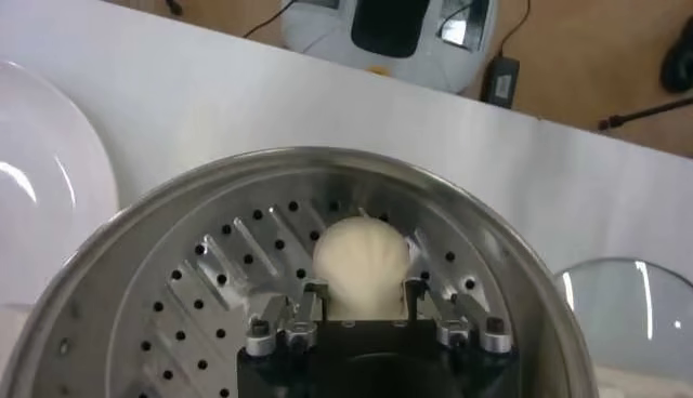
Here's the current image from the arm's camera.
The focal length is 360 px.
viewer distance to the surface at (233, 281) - 0.245m.
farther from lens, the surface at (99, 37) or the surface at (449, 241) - The surface at (99, 37).
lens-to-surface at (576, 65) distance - 1.196m.
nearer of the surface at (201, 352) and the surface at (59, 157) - The surface at (201, 352).
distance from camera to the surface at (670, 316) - 0.415m.
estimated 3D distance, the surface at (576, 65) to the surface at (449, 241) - 1.280m.
